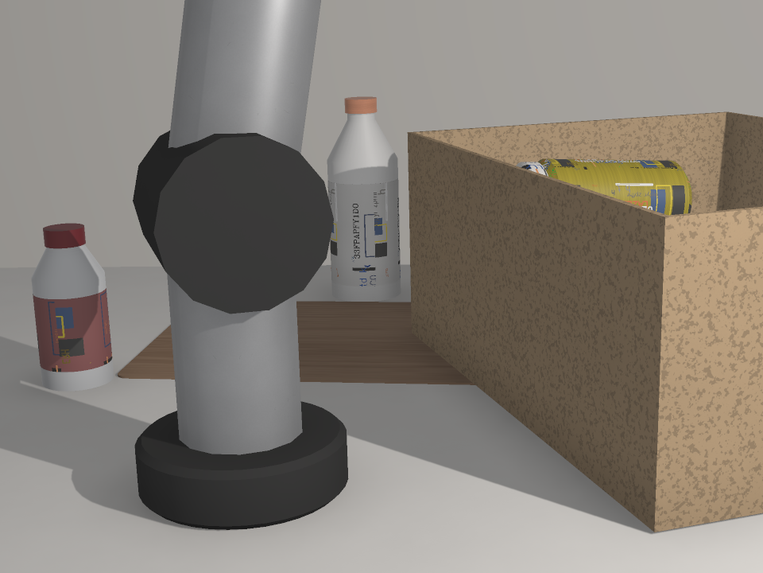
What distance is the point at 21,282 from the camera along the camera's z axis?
3.952 feet

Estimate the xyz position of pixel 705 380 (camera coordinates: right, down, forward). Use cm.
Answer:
(16.9, 4.9, 60.4)

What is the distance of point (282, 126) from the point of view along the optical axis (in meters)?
0.618

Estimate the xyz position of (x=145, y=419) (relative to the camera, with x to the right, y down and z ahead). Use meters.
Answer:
(-0.164, 0.092, 0.805)

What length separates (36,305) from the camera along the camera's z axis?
861mm

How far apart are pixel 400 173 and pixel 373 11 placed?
501mm

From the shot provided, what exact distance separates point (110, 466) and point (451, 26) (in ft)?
9.497

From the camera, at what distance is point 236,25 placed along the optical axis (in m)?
0.597

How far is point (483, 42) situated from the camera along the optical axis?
3432 millimetres

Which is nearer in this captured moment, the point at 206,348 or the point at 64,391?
the point at 206,348

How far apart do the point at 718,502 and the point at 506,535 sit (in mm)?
116

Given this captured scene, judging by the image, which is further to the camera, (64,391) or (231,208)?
(64,391)

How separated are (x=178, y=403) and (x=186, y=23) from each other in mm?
212

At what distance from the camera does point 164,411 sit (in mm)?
820

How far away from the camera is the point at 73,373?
865 millimetres

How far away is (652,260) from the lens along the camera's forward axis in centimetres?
59.1

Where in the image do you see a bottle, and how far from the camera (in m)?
(364, 208), 1.072 m

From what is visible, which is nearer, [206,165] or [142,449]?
[206,165]
